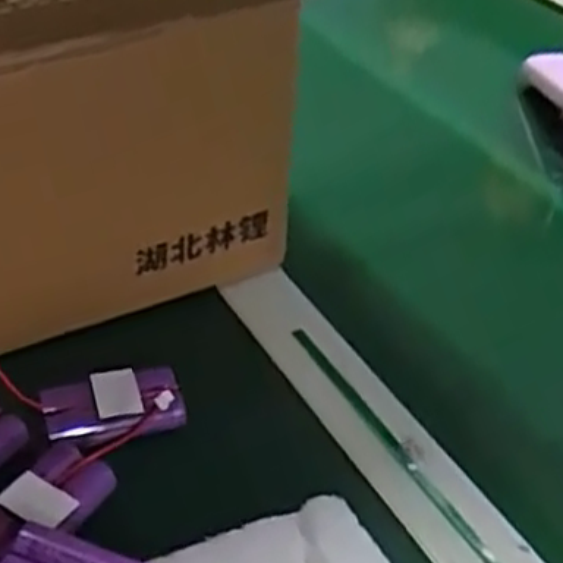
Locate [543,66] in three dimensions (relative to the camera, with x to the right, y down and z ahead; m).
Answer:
(0.188, -0.156, 0.764)

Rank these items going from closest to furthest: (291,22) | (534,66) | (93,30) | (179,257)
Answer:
(93,30), (291,22), (179,257), (534,66)

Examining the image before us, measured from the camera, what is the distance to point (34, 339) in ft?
1.61

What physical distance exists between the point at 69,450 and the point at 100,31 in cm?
18.0

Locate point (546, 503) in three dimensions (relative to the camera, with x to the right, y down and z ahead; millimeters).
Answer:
(197, 168, 758)

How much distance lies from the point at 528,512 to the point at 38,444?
0.46 metres

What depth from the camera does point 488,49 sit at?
118.6 cm

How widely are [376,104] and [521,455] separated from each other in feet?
0.93

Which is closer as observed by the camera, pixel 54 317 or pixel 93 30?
pixel 93 30

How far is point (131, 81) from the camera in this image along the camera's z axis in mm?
439

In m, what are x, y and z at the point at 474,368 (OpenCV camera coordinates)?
(0.137, 0.064, 0.726)

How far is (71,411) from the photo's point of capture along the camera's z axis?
44.0 cm

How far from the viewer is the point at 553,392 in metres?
0.73

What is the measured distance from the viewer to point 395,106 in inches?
30.41

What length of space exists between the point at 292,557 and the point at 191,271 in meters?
0.18

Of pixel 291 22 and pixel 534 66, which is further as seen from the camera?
pixel 534 66

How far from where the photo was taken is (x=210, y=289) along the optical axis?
53.5 centimetres

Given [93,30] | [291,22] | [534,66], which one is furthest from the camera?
[534,66]

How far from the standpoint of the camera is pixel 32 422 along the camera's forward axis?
432mm

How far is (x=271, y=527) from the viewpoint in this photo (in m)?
0.40

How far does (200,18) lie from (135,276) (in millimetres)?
139

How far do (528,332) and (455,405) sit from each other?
0.07 m

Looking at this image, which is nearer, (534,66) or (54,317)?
(54,317)
